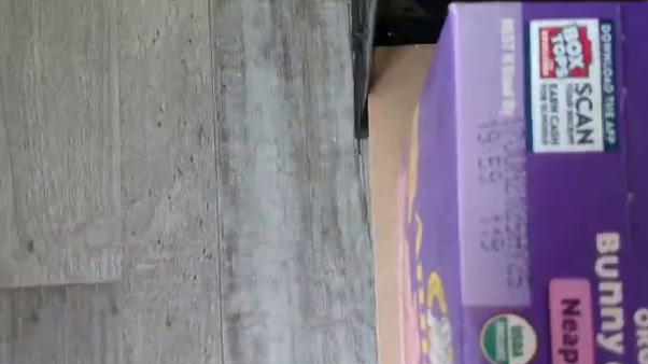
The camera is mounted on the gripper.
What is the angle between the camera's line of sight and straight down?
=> 8°
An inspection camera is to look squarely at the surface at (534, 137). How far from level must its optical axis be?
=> 83°
